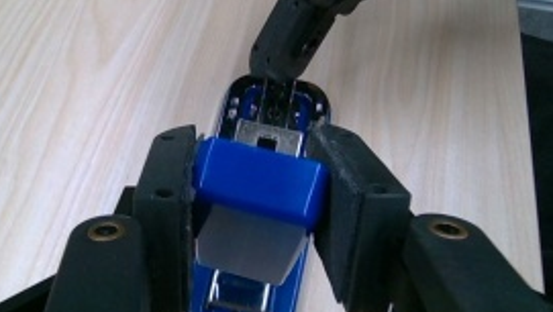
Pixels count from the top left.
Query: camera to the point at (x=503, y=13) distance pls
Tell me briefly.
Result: Maybe 29.7 cm.
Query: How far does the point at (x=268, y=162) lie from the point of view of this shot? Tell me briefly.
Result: Around 8.7 cm.
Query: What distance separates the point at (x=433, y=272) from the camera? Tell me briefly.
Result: 6.6 cm from the camera.
